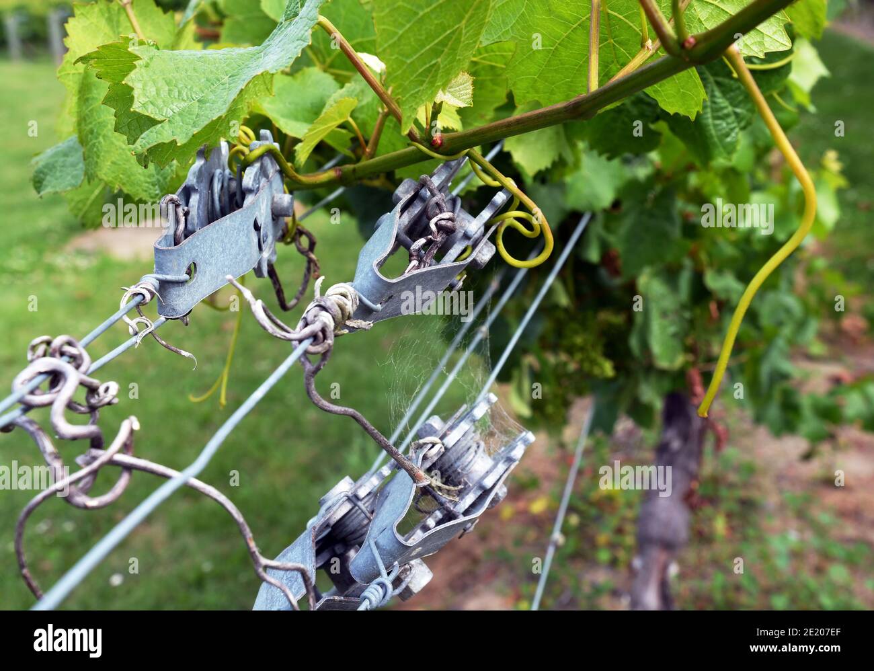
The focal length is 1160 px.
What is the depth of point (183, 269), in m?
0.58
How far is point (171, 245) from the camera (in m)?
0.59
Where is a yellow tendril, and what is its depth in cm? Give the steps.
Location: (787, 245)
Opposite edges: (706, 416), (737, 52)
Size in the image = √((737 - 706)² + (416 - 52)²) = 365 px
Actual size ≈ 18.0 cm
Distance from the camera = focal length · actual size / size in the image = 1160 · 18.0 / 365 = 57.2 cm
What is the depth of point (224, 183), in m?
0.62
